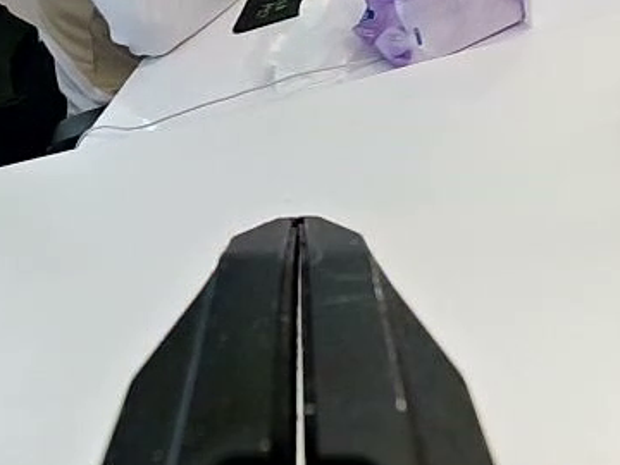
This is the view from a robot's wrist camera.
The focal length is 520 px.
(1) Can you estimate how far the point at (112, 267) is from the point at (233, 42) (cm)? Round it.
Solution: The distance is about 34 centimetres.
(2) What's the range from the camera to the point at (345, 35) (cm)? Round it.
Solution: Approximately 44 centimetres.
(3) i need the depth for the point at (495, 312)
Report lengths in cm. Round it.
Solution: Roughly 23 centimetres from the viewpoint.
